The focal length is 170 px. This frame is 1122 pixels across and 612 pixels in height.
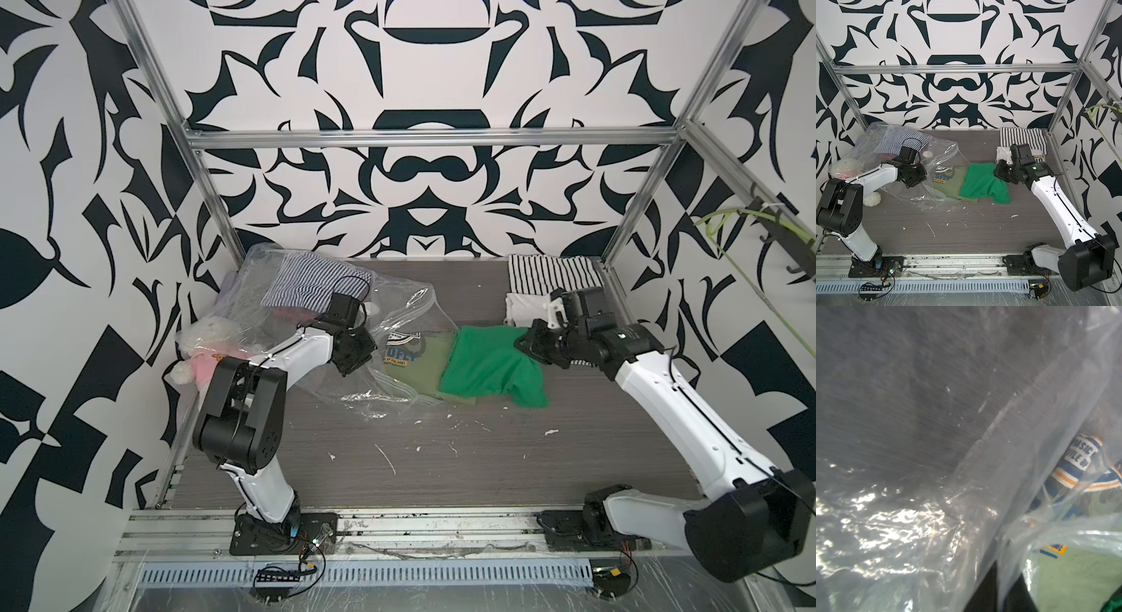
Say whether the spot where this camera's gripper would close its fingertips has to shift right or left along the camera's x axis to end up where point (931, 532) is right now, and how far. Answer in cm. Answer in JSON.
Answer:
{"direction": "left", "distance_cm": 3.9}

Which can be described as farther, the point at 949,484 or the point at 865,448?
the point at 949,484

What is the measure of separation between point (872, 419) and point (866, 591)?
4.04 inches

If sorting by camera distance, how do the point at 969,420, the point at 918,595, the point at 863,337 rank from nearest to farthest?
the point at 863,337, the point at 969,420, the point at 918,595

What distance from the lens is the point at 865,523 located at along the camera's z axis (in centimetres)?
11.0

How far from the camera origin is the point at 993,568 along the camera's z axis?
0.072 m

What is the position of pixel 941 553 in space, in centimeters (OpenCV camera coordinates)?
(-2.0, 6.7, 13.6)

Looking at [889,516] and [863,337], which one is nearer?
[863,337]

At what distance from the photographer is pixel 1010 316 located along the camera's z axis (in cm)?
10.3

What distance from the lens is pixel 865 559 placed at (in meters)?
0.115

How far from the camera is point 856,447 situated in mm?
98

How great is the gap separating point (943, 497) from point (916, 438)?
4.3cm

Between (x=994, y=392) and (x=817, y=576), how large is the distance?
0.143m

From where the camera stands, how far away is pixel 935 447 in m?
0.111

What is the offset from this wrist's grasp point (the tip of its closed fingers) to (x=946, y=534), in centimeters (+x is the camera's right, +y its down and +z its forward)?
(-3.0, 0.4, 3.9)

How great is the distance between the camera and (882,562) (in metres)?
0.120

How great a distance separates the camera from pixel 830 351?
0.279 ft

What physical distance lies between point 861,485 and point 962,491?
2.35 inches

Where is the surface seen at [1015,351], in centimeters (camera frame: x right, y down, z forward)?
(3.2, -6.7, 10.9)

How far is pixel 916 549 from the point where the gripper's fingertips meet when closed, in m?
0.061

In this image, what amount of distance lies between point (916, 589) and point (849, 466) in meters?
0.097

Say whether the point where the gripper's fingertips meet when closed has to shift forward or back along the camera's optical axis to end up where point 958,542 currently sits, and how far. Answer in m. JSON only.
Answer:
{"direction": "forward", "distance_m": 0.044}

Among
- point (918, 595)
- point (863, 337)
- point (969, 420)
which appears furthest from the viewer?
point (918, 595)

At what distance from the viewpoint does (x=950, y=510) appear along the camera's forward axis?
12.9 centimetres

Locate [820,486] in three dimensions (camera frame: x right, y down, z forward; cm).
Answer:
(-7.3, 1.3, 9.7)

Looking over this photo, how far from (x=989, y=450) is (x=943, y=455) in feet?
0.108

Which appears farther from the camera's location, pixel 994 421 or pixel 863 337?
pixel 994 421
